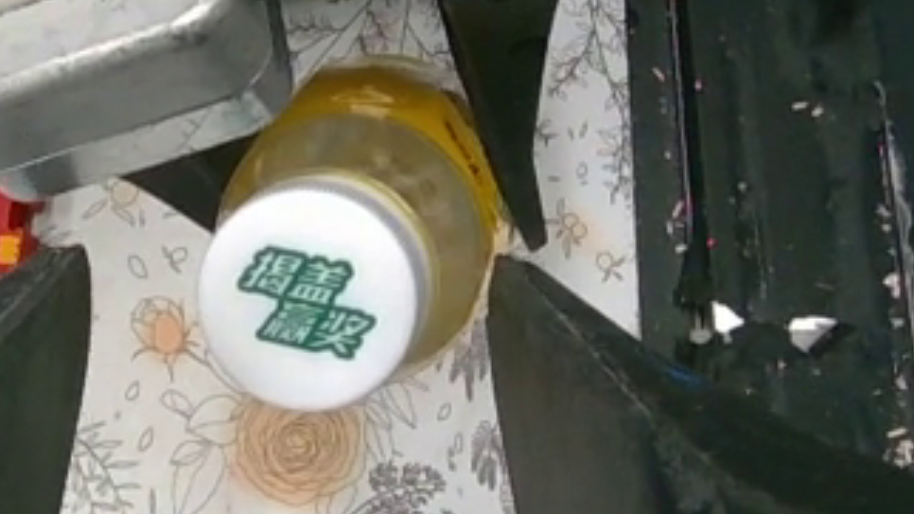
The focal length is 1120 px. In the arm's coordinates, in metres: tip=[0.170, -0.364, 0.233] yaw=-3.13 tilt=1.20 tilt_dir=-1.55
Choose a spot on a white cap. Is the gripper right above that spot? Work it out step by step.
White cap: at (316, 276)
Where the gripper would land: (288, 281)
Offset right in the picture ~ 0.004 m
Offset up in the picture ~ -0.001 m
Picture right, in the arm's axes = (cos(yaw), sin(yaw)) = (cos(-3.13), sin(-3.13)) = (-1.000, -0.012)
Picture up, in the arm's axes = (-sin(yaw), cos(yaw)) = (0.012, -1.000)
Move = offset right * picture right + offset up * picture up = 0.004 * (-1.000, -0.012) + (-0.001) * (0.012, -1.000) = (-0.004, 0.001) m
Target = tip + move = (0.170, -0.364) + (-0.004, 0.001) = (0.166, -0.363) m
Length of the move = sqrt((-0.004)**2 + 0.001**2) = 0.004 m
Lined up (within 0.02 m)? 0.004 < 0.02, so yes
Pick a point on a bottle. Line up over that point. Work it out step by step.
Bottle: at (356, 237)
Where the gripper would land: (288, 281)
Offset right in the picture ~ 0.009 m
Offset up in the picture ~ 0.004 m
Picture right, in the arm's axes = (cos(yaw), sin(yaw)) = (cos(-3.13), sin(-3.13)) = (-1.000, -0.012)
Picture up, in the arm's axes = (-sin(yaw), cos(yaw)) = (0.012, -1.000)
Move = offset right * picture right + offset up * picture up = 0.009 * (-1.000, -0.012) + 0.004 * (0.012, -1.000) = (-0.009, -0.004) m
Target = tip + move = (0.170, -0.364) + (-0.009, -0.004) = (0.161, -0.368) m
Length of the move = sqrt((-0.009)**2 + (-0.004)**2) = 0.010 m
Already lined up (within 0.02 m)? 0.010 < 0.02, so yes
